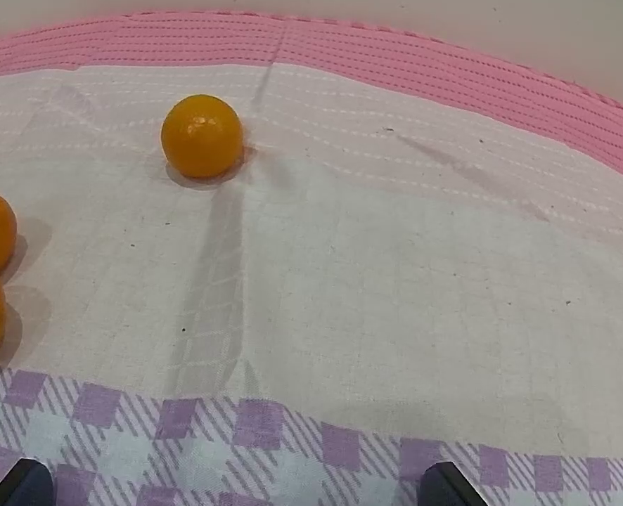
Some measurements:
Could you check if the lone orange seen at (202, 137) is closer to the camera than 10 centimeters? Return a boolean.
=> false
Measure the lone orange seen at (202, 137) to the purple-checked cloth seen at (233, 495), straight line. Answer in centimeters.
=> 13.4
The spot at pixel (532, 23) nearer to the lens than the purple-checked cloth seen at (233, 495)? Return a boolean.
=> false
